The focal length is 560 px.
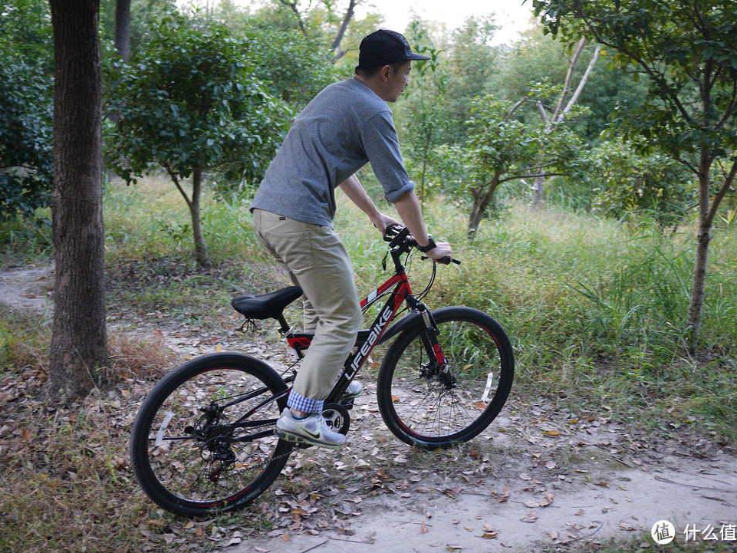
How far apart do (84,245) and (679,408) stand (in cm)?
426

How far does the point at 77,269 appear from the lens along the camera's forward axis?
372cm

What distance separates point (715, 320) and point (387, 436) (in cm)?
309

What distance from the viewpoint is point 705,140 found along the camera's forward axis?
13.1 feet

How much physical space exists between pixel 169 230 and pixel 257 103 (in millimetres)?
1924

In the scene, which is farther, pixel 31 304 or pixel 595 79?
pixel 595 79

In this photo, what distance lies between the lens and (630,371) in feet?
14.5

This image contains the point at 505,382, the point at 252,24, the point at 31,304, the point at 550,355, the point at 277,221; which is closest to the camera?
the point at 277,221

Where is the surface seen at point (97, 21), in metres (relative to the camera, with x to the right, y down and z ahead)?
(-1.75, -1.64, 3.63)

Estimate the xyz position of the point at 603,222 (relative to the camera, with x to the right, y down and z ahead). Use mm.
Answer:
(3410, -780, 8187)

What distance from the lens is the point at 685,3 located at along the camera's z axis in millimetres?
4141

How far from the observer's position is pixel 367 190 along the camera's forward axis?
41.0ft

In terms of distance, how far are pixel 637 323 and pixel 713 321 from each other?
0.62 m

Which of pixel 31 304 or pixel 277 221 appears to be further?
pixel 31 304

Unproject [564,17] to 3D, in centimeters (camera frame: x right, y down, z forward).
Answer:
(159, -210, 456)

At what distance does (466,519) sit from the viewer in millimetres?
2976

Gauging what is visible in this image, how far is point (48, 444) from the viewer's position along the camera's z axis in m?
3.28

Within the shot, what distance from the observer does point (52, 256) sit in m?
7.32

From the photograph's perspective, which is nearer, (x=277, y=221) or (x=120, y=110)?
(x=277, y=221)

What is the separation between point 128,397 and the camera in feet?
12.6

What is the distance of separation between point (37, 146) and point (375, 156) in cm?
625

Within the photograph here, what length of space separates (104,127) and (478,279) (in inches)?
216

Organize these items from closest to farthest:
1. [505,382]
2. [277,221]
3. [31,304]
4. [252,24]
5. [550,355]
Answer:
[277,221] < [505,382] < [550,355] < [31,304] < [252,24]
